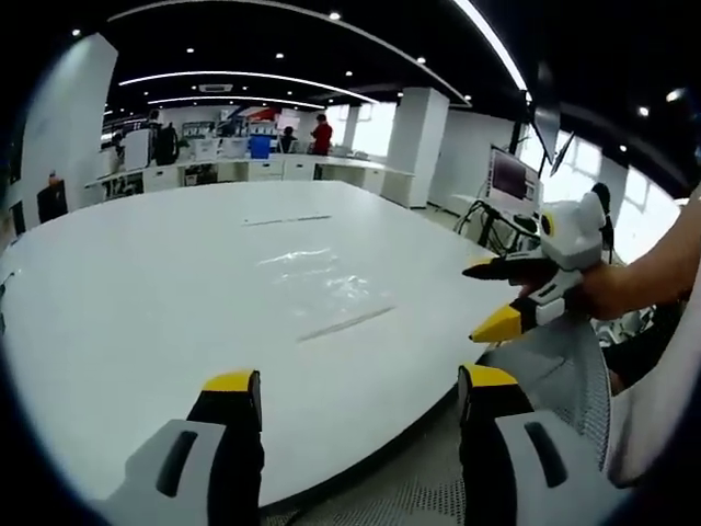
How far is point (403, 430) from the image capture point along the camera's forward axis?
18.9cm

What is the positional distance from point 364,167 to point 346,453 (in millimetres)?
3224

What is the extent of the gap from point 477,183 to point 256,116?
243.85 inches

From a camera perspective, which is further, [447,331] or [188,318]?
[447,331]

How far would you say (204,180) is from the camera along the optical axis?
376.3 centimetres

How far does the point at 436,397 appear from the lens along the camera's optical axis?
0.230 m

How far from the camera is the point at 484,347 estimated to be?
0.313 meters

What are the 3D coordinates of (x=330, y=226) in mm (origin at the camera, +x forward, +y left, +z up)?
(648, 75, 104)

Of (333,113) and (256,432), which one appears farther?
(333,113)

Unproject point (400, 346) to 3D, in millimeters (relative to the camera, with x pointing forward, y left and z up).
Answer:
(299, -59, -114)

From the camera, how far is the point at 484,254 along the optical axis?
70.4cm

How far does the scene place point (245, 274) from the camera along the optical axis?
14.75 inches

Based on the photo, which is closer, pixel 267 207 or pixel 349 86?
pixel 267 207

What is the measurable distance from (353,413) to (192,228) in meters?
0.566

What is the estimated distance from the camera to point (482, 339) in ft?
0.596

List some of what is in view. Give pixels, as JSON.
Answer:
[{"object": "large white oval table", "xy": [131, 296]}]

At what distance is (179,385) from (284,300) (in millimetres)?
203

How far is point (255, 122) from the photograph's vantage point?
514.0 cm
